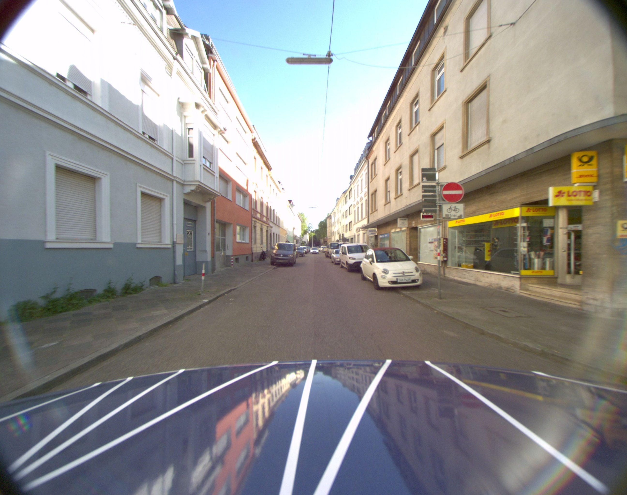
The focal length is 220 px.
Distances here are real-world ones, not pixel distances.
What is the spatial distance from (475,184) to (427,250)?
5.40m

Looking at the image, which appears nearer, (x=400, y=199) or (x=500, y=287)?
(x=500, y=287)

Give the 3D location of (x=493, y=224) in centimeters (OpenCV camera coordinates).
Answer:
(640, -91, 787)

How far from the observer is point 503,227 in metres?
7.54

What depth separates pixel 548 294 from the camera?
230 inches

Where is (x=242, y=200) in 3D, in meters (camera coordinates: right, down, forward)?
(-5.94, -4.08, 17.99)

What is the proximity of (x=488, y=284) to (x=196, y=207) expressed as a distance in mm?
12815

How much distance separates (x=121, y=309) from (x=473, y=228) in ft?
42.6

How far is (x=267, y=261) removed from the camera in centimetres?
2262

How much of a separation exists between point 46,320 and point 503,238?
40.9ft

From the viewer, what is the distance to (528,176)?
608cm

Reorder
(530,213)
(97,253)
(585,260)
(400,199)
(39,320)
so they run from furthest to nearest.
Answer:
(400,199)
(530,213)
(97,253)
(585,260)
(39,320)

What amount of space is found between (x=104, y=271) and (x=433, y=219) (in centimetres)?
1269

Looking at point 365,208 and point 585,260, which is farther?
point 365,208

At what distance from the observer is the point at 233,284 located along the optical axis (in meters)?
9.71

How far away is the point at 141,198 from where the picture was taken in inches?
300

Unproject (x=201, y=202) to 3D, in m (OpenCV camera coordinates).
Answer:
(-5.73, -2.40, 11.15)

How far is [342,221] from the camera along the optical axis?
5047 centimetres

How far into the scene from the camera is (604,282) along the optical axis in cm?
451

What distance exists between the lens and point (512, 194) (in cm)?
660

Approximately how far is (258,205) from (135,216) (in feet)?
52.3

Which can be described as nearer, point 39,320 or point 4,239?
point 4,239

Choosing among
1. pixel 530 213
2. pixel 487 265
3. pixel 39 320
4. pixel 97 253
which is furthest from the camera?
pixel 487 265
